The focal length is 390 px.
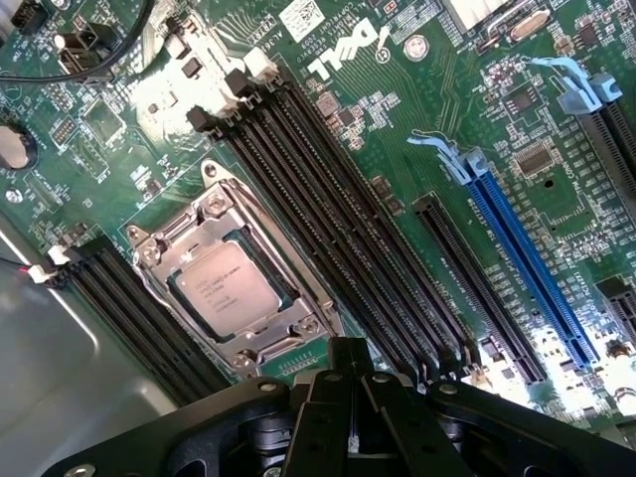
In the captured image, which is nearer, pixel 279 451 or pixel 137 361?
pixel 279 451

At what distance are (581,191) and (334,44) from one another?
10.2 cm

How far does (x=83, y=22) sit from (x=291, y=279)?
0.445 ft

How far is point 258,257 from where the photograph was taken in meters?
0.173

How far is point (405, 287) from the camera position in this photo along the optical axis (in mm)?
165

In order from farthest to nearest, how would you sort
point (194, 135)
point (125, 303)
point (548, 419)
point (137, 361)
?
point (137, 361) → point (125, 303) → point (194, 135) → point (548, 419)

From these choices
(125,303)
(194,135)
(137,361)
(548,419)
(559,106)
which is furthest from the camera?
(137,361)

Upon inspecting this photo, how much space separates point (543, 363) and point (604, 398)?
31mm

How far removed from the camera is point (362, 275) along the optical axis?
0.165 m

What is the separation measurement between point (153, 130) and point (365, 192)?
0.095 metres

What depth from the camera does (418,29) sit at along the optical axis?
13.1 cm

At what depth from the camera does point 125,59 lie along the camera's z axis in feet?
0.522

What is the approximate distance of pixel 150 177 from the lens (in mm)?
178

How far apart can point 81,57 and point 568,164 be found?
0.187 metres

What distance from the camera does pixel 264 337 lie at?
7.43 inches

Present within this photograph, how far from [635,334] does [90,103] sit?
239 mm

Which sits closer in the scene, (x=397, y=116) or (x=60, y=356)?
(x=397, y=116)

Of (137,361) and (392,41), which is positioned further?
(137,361)

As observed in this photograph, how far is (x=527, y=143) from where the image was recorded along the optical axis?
136 millimetres

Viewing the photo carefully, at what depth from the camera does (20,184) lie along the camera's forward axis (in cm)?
19.8

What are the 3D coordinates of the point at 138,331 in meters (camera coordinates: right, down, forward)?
(-0.097, 0.048, 0.212)

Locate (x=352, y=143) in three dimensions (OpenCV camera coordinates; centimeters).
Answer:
(1.3, -3.8, 15.0)

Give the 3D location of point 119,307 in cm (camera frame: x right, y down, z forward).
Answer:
(-10.6, 3.4, 20.7)
